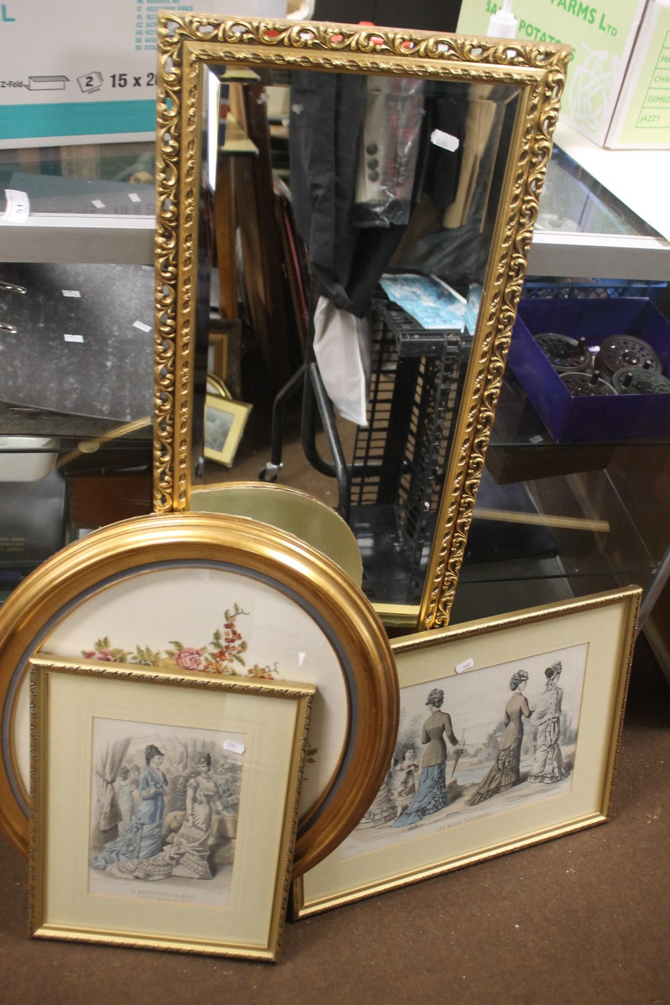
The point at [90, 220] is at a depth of 158 centimeters.
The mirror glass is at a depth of 166 centimeters.
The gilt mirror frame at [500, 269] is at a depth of 164 centimeters.
